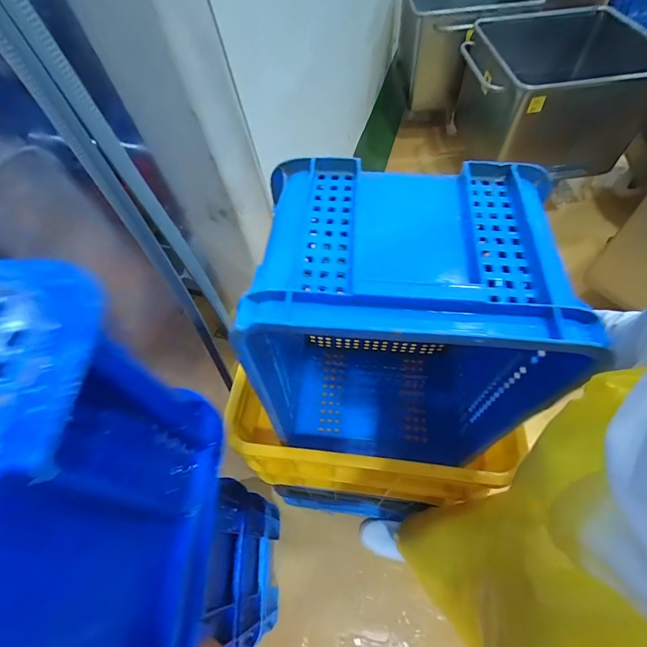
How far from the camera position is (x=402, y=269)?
39.8 centimetres

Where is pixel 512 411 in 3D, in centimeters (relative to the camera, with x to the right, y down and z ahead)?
(25.8, 12.0, 49.1)

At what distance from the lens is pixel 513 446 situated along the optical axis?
0.602 meters

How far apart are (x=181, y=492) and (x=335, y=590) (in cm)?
114.7

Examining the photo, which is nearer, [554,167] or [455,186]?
[455,186]

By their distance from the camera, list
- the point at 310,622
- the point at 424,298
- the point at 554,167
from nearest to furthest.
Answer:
the point at 424,298, the point at 310,622, the point at 554,167

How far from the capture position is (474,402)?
24.46 inches

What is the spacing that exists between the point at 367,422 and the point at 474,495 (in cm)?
24.5

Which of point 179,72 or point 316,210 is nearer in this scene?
point 316,210

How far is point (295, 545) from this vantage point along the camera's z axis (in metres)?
1.256

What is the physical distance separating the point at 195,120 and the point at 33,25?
0.478 m

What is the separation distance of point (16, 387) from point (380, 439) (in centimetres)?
68.6

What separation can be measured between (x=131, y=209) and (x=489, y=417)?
587mm

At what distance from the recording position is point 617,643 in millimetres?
170

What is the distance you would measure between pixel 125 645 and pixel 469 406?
0.570 m

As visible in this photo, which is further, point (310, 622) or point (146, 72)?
point (310, 622)

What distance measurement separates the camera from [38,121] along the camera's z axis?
1.167 ft

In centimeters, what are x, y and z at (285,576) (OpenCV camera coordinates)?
(-12.6, 84.2, 120.5)

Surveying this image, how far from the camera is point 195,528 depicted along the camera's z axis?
355 millimetres

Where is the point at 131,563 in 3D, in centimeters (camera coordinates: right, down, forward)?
(-13.7, 17.1, 25.8)

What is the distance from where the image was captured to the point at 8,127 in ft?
1.149

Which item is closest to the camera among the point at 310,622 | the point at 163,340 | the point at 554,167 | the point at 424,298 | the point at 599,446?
the point at 599,446

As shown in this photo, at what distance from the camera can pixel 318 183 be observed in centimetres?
44.6
